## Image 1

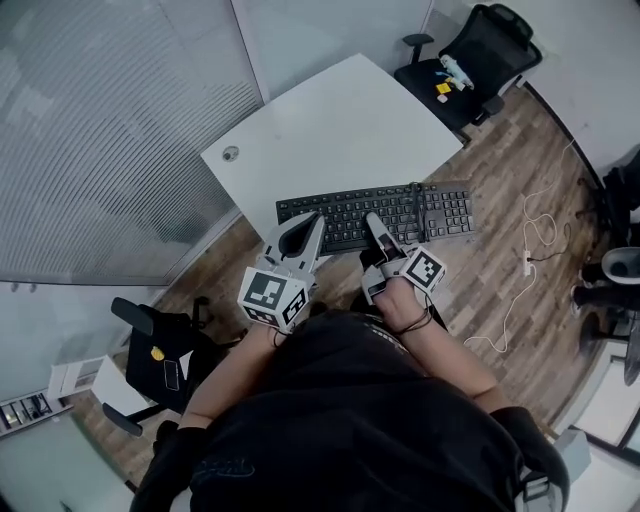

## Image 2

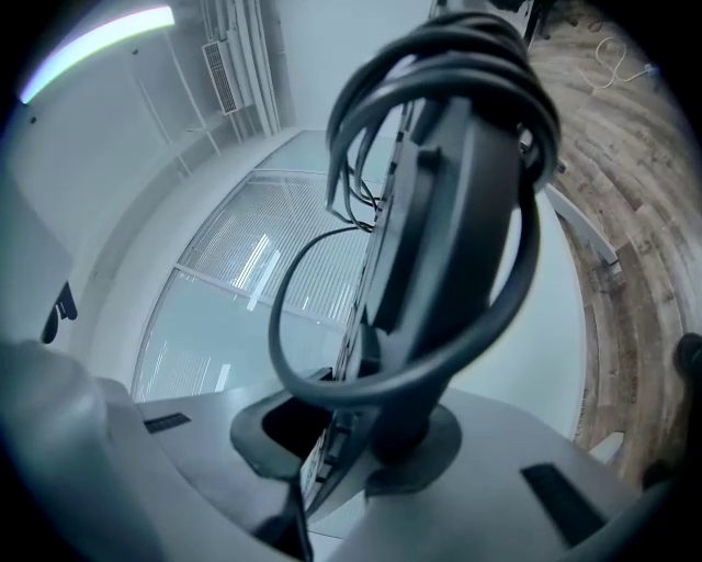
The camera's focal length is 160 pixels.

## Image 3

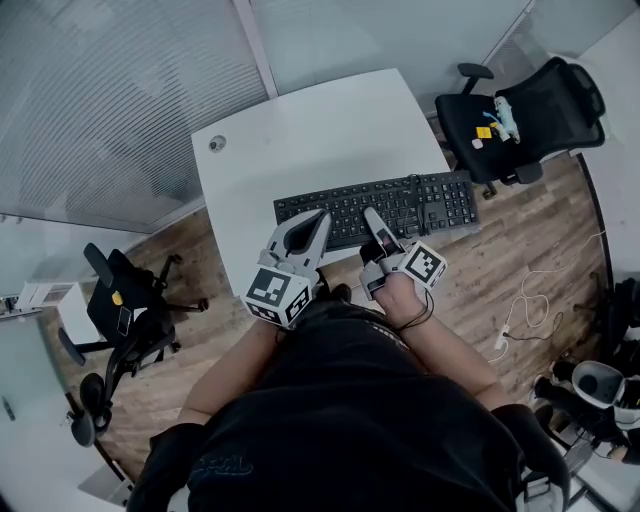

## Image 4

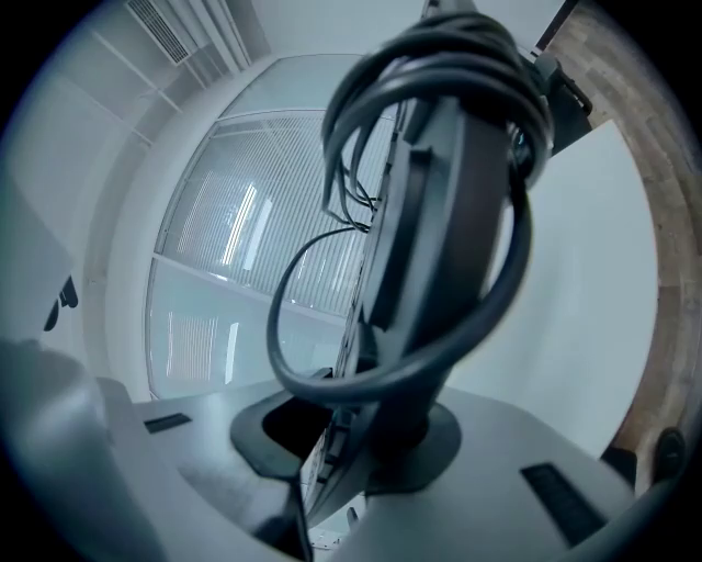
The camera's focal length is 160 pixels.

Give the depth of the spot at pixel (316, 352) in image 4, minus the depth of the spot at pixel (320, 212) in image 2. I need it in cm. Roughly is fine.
-33 cm

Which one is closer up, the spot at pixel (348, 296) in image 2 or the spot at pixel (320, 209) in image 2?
The spot at pixel (348, 296) in image 2

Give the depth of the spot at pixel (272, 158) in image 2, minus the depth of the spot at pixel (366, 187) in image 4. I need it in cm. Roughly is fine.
61 cm

